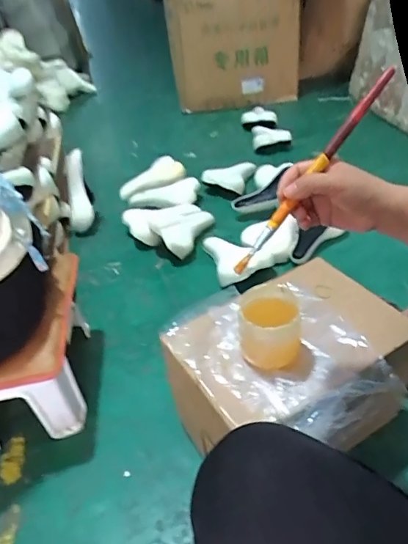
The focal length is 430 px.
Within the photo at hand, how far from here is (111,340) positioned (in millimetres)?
1081

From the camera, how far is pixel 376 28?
2.107m

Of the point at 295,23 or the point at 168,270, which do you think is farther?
the point at 295,23

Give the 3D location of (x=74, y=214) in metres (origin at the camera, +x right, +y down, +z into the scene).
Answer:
(-0.456, -0.203, 1.528)

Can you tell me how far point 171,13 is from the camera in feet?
6.645

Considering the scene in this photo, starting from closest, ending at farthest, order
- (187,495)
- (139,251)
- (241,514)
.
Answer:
(241,514), (187,495), (139,251)

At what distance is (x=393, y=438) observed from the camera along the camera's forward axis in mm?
797

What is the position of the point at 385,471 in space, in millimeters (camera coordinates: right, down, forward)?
(321, 352, 768)

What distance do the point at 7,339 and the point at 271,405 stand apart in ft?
1.492

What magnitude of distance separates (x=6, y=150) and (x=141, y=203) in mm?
492

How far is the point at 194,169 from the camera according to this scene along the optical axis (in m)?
2.000

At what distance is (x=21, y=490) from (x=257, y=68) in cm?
216.6

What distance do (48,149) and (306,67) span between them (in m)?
1.519

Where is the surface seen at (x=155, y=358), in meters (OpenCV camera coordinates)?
(-0.115, 0.204, 1.021)

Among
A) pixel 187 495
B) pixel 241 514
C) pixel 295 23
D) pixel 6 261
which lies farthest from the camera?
pixel 295 23

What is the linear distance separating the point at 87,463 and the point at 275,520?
595 mm

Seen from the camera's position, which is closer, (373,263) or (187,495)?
(187,495)

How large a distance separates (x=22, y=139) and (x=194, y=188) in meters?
0.576

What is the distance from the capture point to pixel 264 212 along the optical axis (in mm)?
1434

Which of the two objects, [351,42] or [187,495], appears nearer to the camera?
[187,495]

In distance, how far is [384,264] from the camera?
46.32 inches

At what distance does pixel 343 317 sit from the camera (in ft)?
2.364

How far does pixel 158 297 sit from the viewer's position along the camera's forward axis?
118.6 cm
